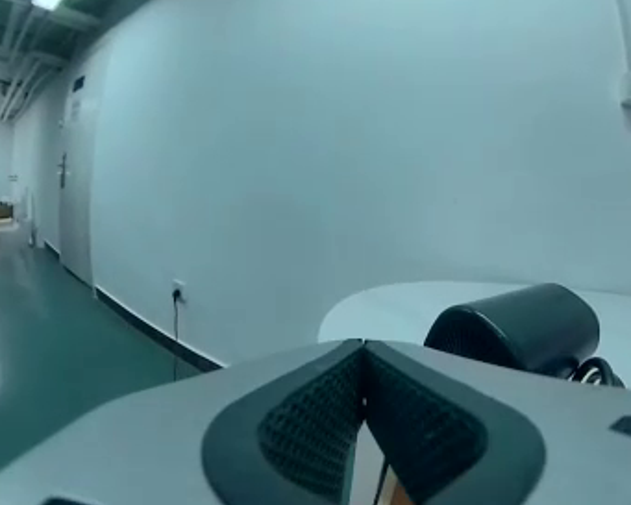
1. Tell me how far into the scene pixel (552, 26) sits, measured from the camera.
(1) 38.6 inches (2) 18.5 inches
(2)
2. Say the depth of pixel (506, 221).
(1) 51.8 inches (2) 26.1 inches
(2)
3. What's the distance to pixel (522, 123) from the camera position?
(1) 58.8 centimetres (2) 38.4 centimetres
(1)
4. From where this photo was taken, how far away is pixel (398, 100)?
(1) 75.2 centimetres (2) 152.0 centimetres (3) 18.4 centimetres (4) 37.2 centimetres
(1)
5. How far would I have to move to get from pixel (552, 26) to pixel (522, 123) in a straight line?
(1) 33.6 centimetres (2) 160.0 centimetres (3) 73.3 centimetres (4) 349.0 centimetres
(1)
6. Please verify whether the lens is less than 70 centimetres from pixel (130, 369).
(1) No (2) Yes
(1)
